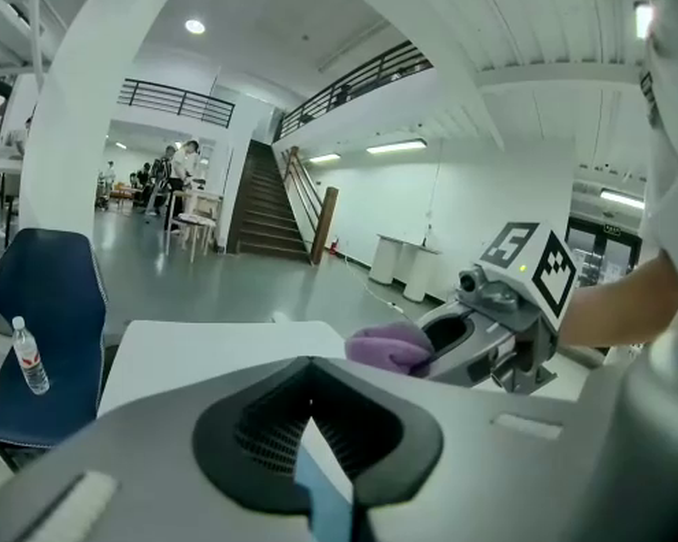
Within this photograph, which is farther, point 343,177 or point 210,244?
point 343,177

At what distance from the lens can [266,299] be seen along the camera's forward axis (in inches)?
69.69

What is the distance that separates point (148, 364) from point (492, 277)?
564 millimetres

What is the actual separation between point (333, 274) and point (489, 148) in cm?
303.2

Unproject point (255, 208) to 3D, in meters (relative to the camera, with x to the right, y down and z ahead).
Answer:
(-1.474, -1.110, 3.373)

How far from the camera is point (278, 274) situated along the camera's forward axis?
243.3 cm

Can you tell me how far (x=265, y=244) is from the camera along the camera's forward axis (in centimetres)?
310.4

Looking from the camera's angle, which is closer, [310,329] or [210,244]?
[310,329]

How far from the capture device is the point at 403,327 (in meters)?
0.181

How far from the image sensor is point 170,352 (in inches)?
14.05

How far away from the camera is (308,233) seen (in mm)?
3696

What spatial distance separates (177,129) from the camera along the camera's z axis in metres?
3.675

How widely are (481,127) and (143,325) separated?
12.620ft

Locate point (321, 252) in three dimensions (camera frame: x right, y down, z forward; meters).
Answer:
(-0.290, -0.305, 3.390)

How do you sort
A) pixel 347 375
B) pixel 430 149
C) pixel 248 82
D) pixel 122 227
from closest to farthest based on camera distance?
pixel 347 375, pixel 122 227, pixel 430 149, pixel 248 82

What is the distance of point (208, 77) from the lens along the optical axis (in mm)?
3540

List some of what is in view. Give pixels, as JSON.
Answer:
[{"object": "notebook", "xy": [326, 508]}]

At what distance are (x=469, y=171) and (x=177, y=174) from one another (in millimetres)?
4484
